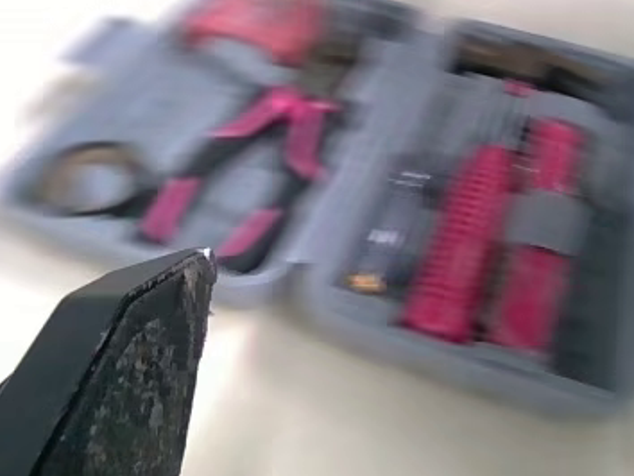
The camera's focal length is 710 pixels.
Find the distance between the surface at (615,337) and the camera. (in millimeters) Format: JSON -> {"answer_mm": 235}
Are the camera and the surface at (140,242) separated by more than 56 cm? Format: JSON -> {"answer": false}
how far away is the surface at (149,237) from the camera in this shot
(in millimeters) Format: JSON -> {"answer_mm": 262}
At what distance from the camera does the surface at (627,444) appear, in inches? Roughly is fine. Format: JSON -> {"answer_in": 9}
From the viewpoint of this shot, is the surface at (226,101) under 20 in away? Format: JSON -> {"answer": true}
